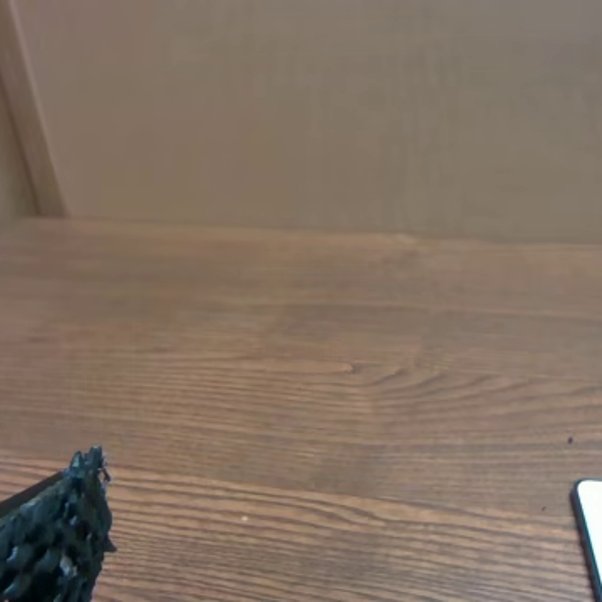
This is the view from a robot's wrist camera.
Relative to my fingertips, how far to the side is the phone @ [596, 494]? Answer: Estimate: 12.4 cm right.
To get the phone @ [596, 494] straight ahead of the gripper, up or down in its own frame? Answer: Shift down.
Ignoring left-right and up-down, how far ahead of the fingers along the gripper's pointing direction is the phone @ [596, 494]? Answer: 14.9 cm more.
